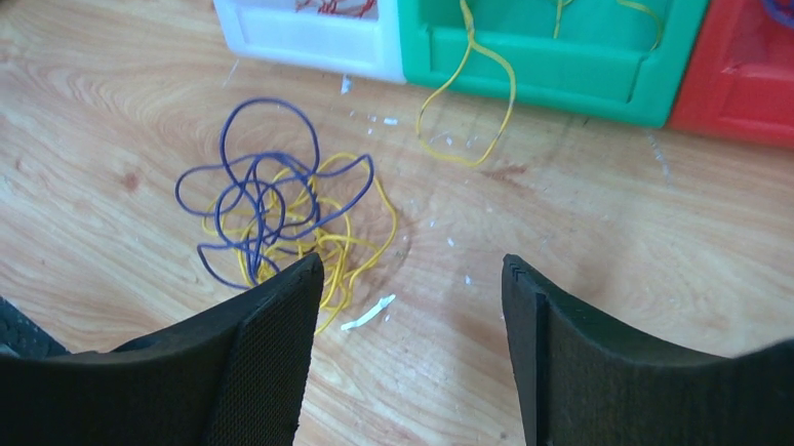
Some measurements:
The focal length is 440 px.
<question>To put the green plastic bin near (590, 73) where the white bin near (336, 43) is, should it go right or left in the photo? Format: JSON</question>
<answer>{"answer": "left"}</answer>
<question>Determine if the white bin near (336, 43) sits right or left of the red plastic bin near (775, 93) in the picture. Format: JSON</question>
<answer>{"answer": "left"}</answer>
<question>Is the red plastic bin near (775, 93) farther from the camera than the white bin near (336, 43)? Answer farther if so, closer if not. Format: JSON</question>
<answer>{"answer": "closer"}</answer>
